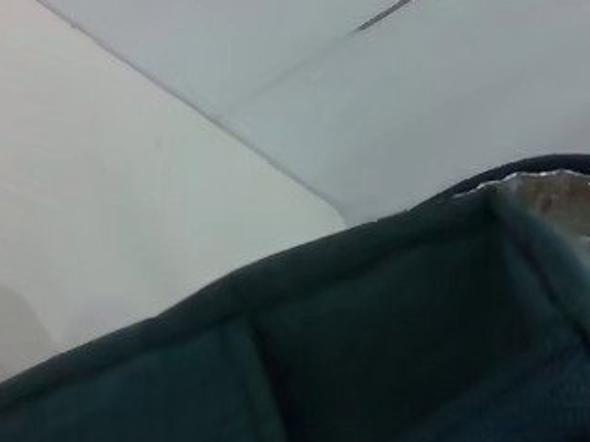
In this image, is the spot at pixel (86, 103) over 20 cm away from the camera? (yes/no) Yes
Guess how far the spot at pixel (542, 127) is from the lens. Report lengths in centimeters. Around 88.2 cm
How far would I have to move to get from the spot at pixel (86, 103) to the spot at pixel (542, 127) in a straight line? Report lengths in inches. Around 18.4 in
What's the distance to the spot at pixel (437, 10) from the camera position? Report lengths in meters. Around 0.653 m
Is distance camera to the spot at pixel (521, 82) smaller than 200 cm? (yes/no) Yes
